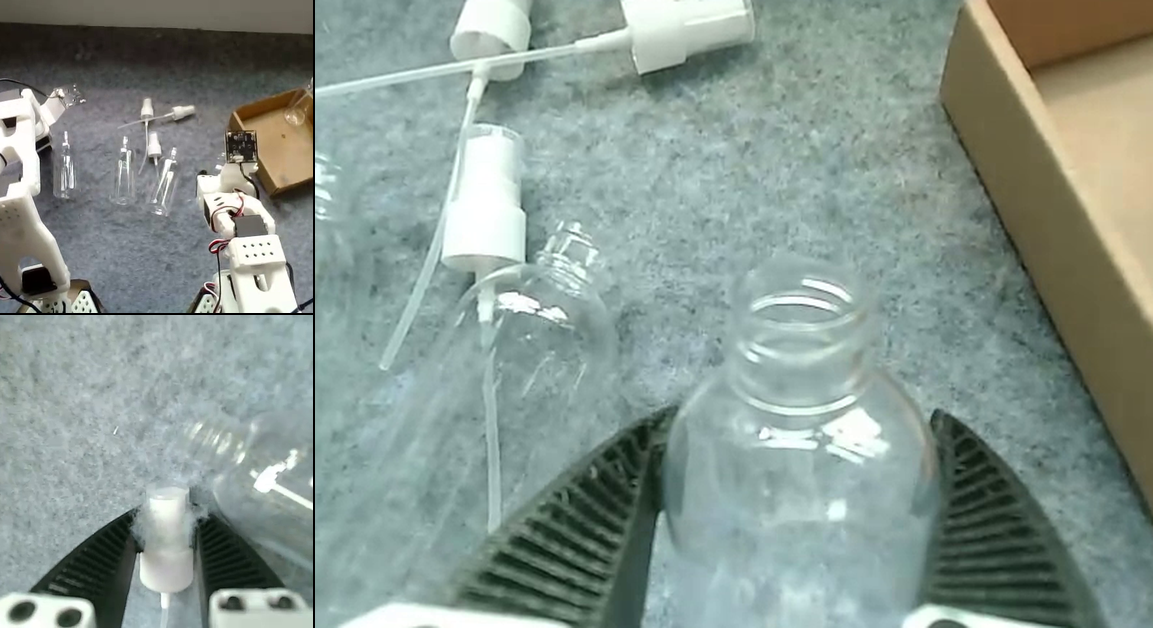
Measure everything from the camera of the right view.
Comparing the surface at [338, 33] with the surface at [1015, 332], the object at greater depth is the surface at [338, 33].
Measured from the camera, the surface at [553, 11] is 233mm away.
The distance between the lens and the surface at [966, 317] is 183mm.
